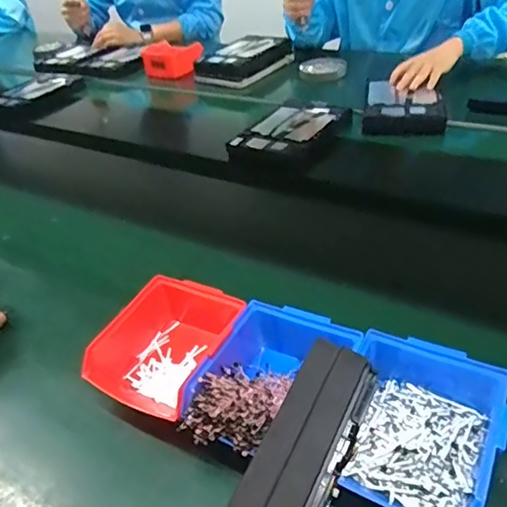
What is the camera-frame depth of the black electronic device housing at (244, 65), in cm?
133.1
